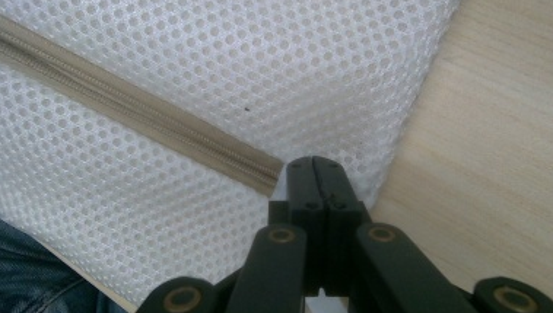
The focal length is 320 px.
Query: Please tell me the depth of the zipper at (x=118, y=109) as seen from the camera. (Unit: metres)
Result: roughly 0.136 metres
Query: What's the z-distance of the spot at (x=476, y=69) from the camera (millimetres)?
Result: roughly 103 millimetres
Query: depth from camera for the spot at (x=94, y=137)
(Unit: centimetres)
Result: roughly 13.7 centimetres
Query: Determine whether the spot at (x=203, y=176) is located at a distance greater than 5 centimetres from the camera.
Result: yes
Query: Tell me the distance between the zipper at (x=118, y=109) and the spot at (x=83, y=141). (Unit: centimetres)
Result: roughly 2.1 centimetres
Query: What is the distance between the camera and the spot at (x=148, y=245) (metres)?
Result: roughly 0.139 metres
